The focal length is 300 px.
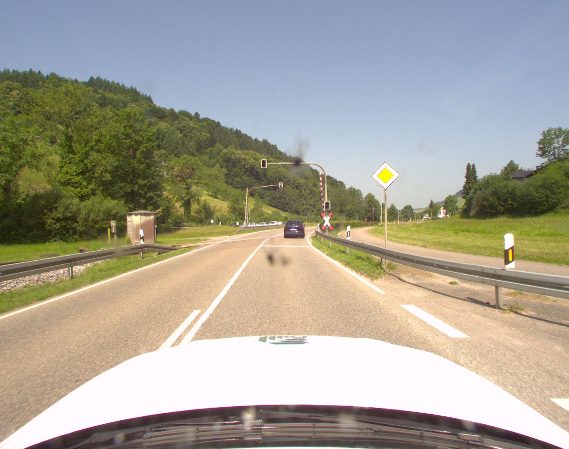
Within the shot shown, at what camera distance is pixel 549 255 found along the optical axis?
993cm

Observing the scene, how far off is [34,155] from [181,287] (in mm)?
29172

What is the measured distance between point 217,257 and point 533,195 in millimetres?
78600

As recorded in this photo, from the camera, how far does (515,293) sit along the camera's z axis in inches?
234

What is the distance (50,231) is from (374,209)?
52.4 meters

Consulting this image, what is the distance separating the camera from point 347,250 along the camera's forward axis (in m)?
13.1

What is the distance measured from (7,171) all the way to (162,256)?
75.7 feet

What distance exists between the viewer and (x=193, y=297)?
609 cm

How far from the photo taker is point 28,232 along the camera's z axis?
2884 cm

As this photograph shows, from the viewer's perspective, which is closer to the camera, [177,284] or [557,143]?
[177,284]

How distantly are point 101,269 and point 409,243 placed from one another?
556 inches

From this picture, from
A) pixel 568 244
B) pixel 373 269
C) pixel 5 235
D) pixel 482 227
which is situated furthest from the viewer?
pixel 5 235

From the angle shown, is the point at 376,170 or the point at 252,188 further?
the point at 252,188

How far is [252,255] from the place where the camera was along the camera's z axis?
44.3ft

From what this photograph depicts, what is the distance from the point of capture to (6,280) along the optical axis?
584 centimetres

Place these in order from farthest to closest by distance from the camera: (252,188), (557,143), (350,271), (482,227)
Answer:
1. (557,143)
2. (252,188)
3. (482,227)
4. (350,271)

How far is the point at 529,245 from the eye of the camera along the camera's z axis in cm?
1157

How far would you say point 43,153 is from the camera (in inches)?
1095

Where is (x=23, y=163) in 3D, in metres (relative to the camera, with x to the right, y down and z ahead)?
(-22.43, -5.22, 25.46)

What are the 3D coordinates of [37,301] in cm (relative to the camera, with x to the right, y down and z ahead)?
(-479, 146, 577)

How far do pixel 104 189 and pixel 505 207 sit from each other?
8772cm

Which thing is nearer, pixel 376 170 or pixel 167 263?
pixel 376 170

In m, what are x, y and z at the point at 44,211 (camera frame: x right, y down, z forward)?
(-23.44, -1.28, 28.96)
